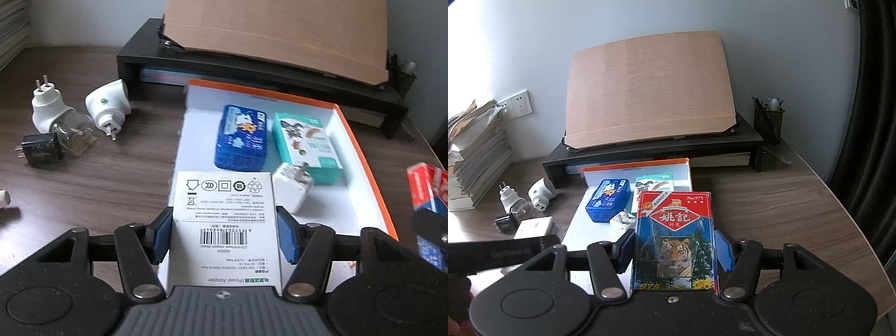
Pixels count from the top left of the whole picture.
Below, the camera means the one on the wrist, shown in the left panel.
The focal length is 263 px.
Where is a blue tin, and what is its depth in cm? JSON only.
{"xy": [242, 141], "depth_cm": 29.9}
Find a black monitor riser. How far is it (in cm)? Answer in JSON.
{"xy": [261, 71], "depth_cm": 34.8}
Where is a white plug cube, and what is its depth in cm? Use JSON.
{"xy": [293, 191], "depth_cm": 25.6}
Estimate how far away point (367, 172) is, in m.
0.282
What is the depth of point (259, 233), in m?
0.131
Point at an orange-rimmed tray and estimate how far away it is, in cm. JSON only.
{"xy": [360, 158], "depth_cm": 30.0}
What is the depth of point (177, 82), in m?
0.417
